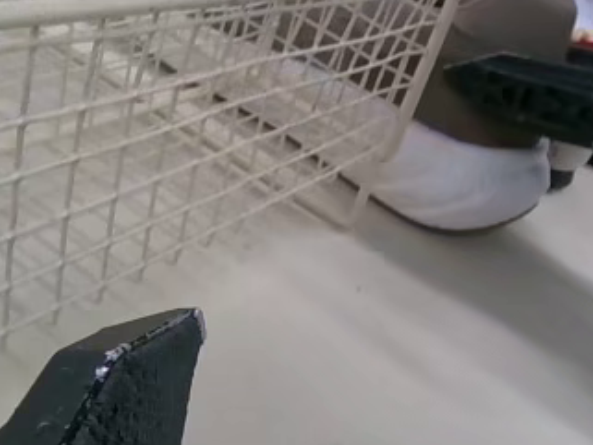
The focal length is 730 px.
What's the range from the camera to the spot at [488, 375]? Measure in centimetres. around 26.2 cm
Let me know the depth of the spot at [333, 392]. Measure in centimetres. around 23.5 cm
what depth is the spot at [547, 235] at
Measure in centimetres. around 36.5 cm
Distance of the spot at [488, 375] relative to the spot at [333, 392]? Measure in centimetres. around 6.5 cm
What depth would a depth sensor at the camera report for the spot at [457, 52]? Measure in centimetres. around 29.7 cm
